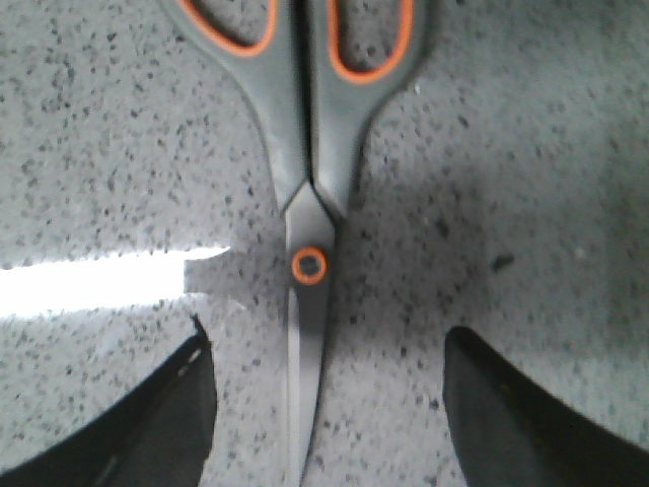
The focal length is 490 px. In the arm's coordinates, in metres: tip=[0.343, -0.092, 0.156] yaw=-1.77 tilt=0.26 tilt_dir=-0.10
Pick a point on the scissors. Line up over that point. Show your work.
Scissors: at (314, 137)
Spot straight below the gripper: (333, 317)
Gap right in the picture ≈ -0.003 m
Gap up in the picture ≈ 0.057 m
Picture right, in the arm's axes = (cos(yaw), sin(yaw)) = (cos(-1.77), sin(-1.77)) = (-0.198, -0.980)
Picture up, in the arm's axes = (-sin(yaw), cos(yaw)) = (0.980, -0.198)
Move = gap right * picture right + gap up * picture up = -0.003 * (-0.198, -0.980) + 0.057 * (0.980, -0.198) = (0.056, -0.008) m
New position = tip + move = (0.343, -0.092) + (0.056, -0.008) = (0.399, -0.100) m
Length of the move = sqrt(0.056^2 + (-0.008)^2) = 0.057 m
Lined up before moving (within 0.02 m)? 0.057 >= 0.02, so no
